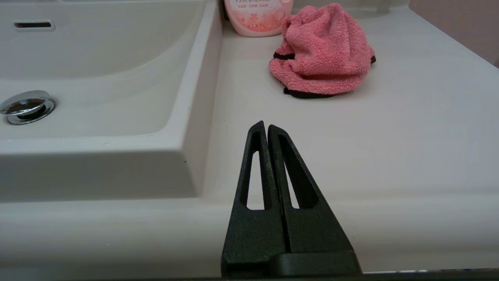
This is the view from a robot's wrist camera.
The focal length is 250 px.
Quick check: the coral-pink towel wider than 2.1 inches?
=> yep
Which is farther out, the coral-pink towel or the pink pump soap bottle? Use a full sentence.
=> Of the two, the coral-pink towel and the pink pump soap bottle, the farther is the pink pump soap bottle.
